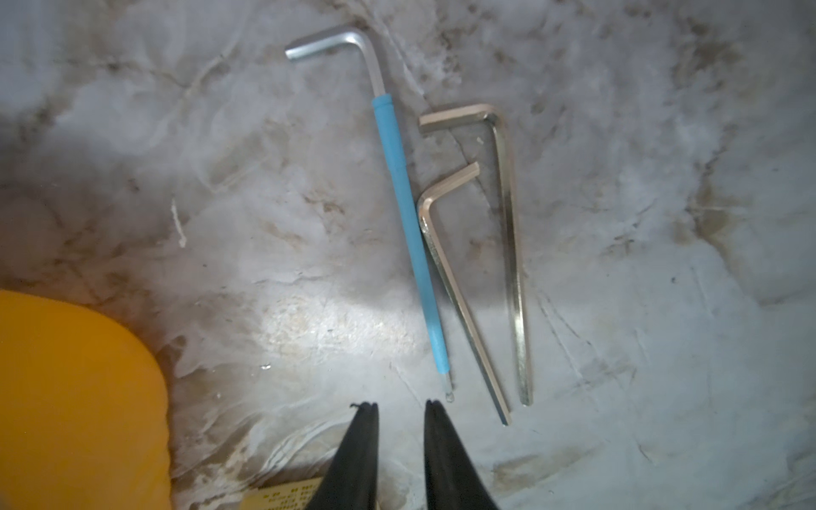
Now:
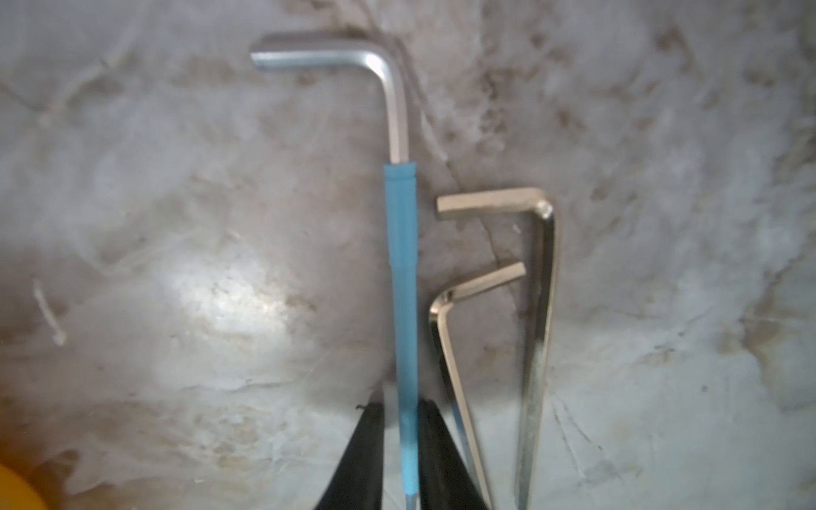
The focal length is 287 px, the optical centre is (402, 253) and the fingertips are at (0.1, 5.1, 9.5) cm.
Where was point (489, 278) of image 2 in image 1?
[457, 174]
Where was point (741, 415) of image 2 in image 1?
[719, 309]
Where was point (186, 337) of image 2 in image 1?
[259, 239]
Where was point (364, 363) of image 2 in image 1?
[381, 257]
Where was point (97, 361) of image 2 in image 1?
[203, 259]
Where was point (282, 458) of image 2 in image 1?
[325, 347]
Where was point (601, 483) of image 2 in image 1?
[599, 385]
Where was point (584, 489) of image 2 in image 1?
[584, 390]
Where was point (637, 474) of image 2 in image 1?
[633, 375]
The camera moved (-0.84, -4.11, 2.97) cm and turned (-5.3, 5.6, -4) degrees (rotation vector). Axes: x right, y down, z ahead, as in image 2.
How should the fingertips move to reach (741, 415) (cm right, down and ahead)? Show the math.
Same point in image 1: (719, 309)
Lens distortion: small
Without the rotation = (719, 309) rotated by (5.3, -5.6, 4) degrees = (655, 297)
Parallax in y = 297 − 415 = -118 px
Pixels from centre = 297 − 253 = 44 px
Depth = (focal length × move down − pixels from centre × move ahead) ÷ parallax = (287 × (-4.11) − 44 × 2.97) ÷ (-118) = (-1179.57 − 130.68) ÷ (-118) = -1310.25 ÷ (-118) = 11.1 cm
Right of the camera ≈ 13.2 cm
Down from the camera ≈ 5.9 cm
From the fingertips = (right, down, depth) − fingertips = (13.2, 5.9, 11.1) − (0.1, 5.1, 9.5) = (13.1, 0.8, 1.6) cm
Between the fingers? no
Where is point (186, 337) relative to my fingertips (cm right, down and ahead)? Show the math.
Same point in image 1: (259, 239)
Lens distortion: small
Without the rotation = (259, 239) rotated by (5.3, -5.6, 4) degrees = (223, 199)
Parallax in y = 199 − 337 = -138 px
Pixels from centre = 199 − 253 = -54 px
Depth = (focal length × move down − pixels from centre × move ahead) ÷ parallax = (287 × (-4.11) − (-54) × 2.97) ÷ (-138) = (-1179.57 − (-160.38)) ÷ (-138) = -1019.19 ÷ (-138) = 7.4 cm
Right of the camera ≈ -5.6 cm
Down from the camera ≈ 2.0 cm
From the fingertips = (right, down, depth) − fingertips = (-5.6, 2.0, 7.4) − (0.1, 5.1, 9.5) = (-5.7, -3.1, -2.1) cm
Between the fingers? no
